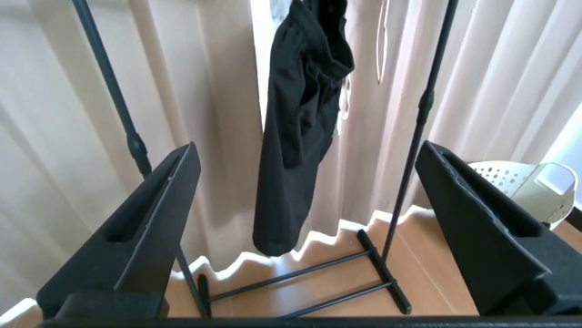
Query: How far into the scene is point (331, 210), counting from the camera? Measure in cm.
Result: 130.6 centimetres
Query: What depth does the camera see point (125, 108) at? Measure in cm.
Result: 58.6 centimetres
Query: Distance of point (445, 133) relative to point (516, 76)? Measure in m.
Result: 0.320 metres
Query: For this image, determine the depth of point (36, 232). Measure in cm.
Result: 99.9 centimetres
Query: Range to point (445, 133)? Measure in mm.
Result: 1259 millimetres
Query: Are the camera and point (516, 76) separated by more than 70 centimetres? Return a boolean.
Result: true
